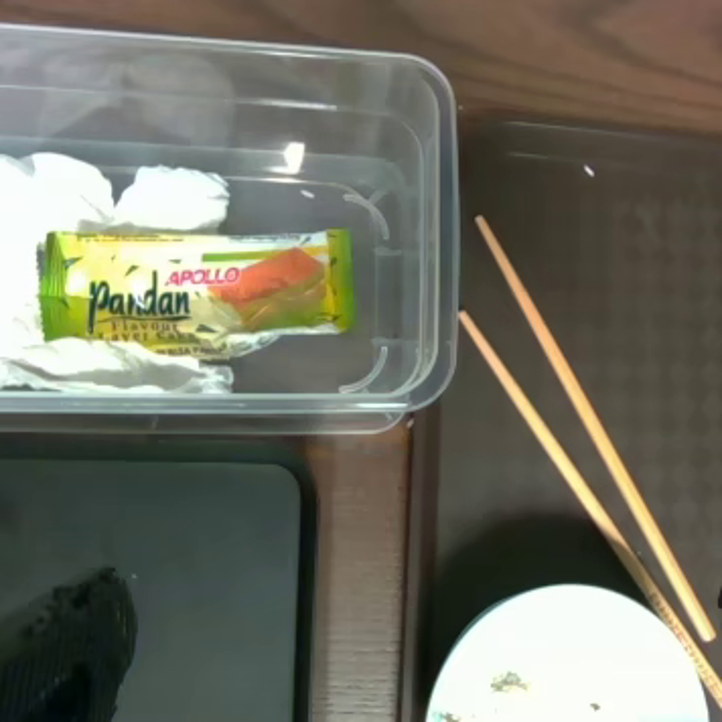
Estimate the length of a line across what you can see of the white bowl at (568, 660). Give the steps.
Physical size ≈ 10.2 cm
Opposite edges: (449, 657), (688, 657)
Apparent size = 688 - 449 = 239 px
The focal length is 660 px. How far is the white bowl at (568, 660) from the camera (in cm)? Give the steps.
Depth = focal length * physical size / apparent size = 660 * 10.2 / 239 = 28.2 cm
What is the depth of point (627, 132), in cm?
36.4
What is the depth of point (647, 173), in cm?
36.1
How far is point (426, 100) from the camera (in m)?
0.244
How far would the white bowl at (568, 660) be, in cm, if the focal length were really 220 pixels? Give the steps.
Depth = focal length * physical size / apparent size = 220 * 10.2 / 239 = 9.4 cm
